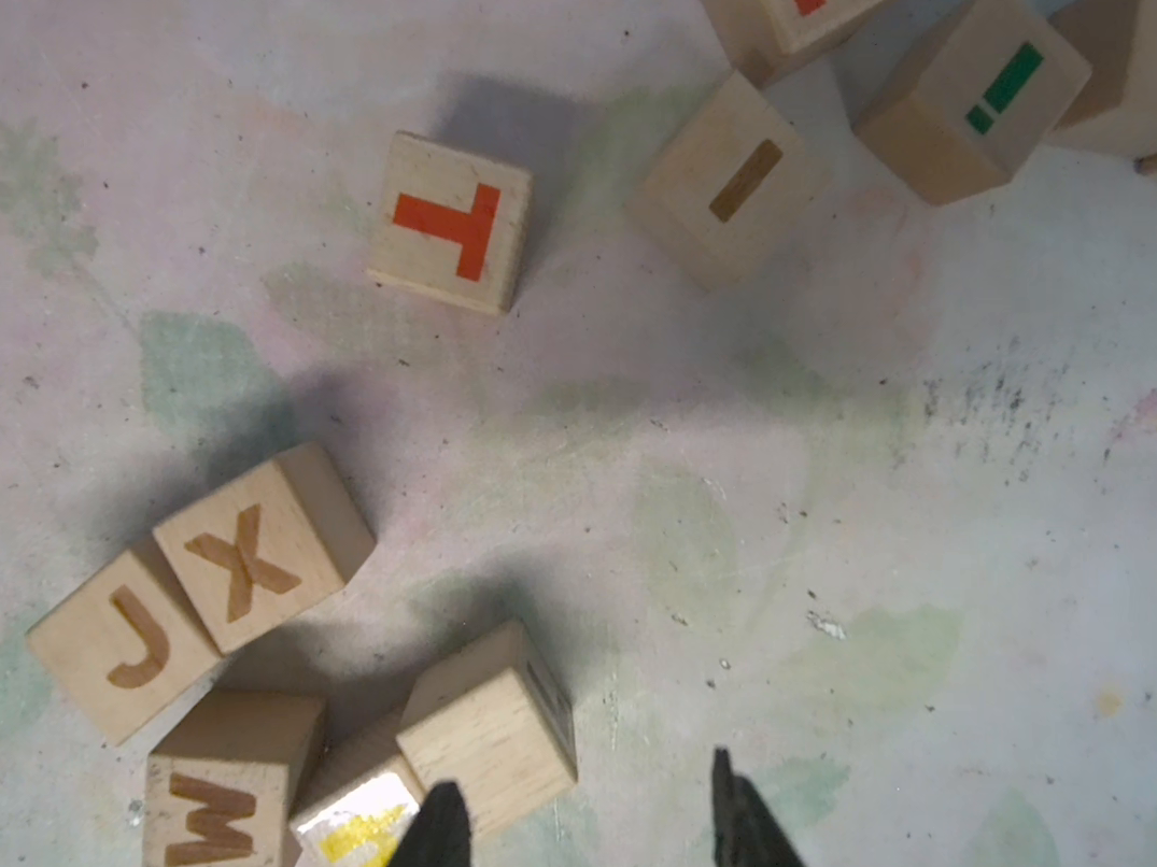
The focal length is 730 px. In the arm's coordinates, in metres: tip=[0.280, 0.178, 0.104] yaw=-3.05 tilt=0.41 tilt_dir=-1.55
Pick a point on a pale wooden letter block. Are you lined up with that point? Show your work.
Pale wooden letter block: at (230, 764)
Spot straight below the gripper: (577, 578)
Error right in the picture ≈ -0.076 m
Error up in the picture ≈ -0.029 m
Picture right, in the arm's axes = (cos(yaw), sin(yaw)) = (cos(-3.05), sin(-3.05)) = (-0.996, -0.091)
Picture up, in the arm's axes = (-sin(yaw), cos(yaw)) = (0.091, -0.996)
Move = error right × picture right + error up × picture up = -0.076 × (-0.996, -0.091) + (-0.029) × (0.091, -0.996) = (0.073, 0.036) m
Goal = tip + move = (0.280, 0.178) + (0.073, 0.036) = (0.353, 0.214) m
Distance to move = √(0.073² + 0.036²) = 0.081 m
Lined up (within 0.02 m)? 0.081 ≥ 0.02, so no
